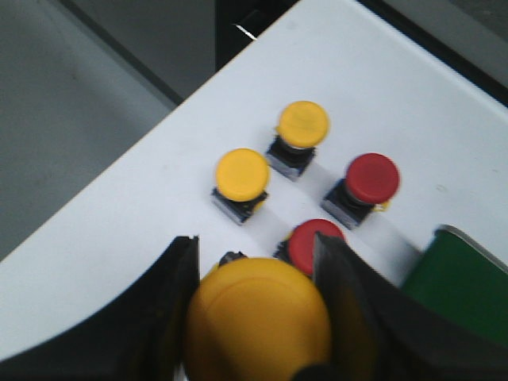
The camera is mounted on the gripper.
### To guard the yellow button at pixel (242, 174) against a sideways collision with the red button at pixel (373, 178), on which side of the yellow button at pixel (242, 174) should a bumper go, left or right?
right

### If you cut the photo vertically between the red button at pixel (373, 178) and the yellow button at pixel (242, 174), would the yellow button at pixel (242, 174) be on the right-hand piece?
no

